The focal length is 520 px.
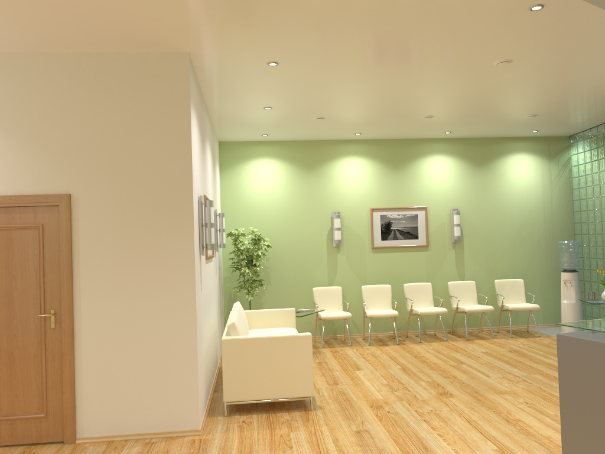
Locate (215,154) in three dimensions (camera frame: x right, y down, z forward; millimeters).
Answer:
(-1301, -1088, 7874)

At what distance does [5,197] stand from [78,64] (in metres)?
1.30

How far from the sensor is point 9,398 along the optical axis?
4.42 metres

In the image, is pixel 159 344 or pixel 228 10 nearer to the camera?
pixel 228 10

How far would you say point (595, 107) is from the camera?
7245 mm

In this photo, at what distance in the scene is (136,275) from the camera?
14.9 feet

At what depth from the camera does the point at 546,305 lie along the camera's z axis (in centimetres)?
917

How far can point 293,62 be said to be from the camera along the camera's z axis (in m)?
5.01

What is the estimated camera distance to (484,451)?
3.99 meters

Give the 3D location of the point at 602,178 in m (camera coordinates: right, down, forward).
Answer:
(4.81, -0.78, 8.39)

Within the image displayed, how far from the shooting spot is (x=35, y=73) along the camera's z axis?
4.51 m

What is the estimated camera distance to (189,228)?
459cm

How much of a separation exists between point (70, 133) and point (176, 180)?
993 mm

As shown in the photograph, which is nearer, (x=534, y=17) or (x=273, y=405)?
(x=534, y=17)

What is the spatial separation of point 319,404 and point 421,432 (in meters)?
1.19

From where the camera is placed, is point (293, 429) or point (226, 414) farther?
point (226, 414)

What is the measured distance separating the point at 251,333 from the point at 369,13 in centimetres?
410

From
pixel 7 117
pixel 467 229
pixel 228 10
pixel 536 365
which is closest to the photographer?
pixel 228 10

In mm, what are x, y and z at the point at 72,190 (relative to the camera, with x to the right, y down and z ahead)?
(-1980, -313, 4508)

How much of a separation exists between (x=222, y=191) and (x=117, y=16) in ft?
16.1

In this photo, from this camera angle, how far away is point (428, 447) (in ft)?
13.4

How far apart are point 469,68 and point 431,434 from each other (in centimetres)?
355

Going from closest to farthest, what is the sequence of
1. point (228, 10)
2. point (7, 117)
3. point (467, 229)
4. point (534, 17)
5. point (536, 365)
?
point (228, 10) → point (534, 17) → point (7, 117) → point (536, 365) → point (467, 229)
